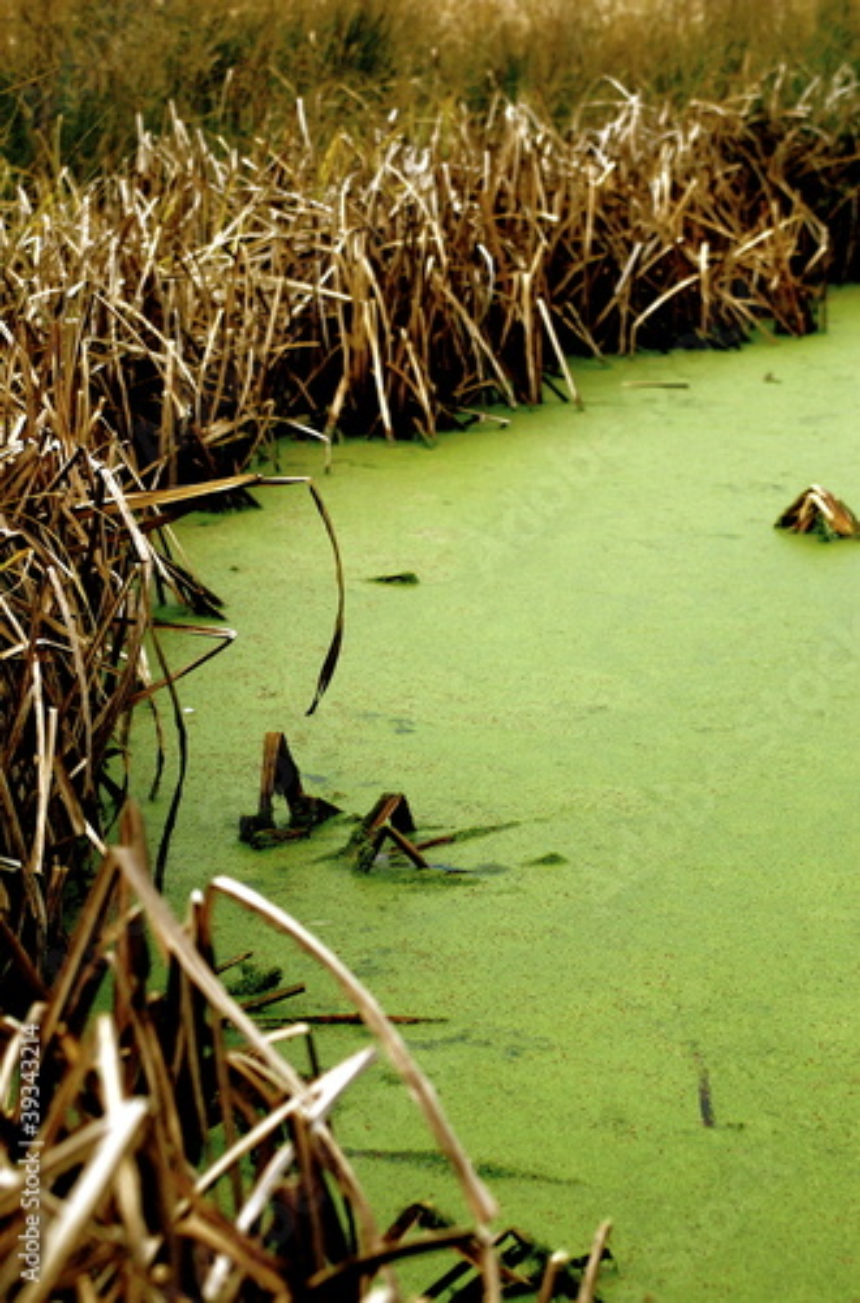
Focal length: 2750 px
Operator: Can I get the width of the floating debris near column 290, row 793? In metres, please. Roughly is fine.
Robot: 0.14 metres
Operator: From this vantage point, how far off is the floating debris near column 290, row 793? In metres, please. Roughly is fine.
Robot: 4.12 metres
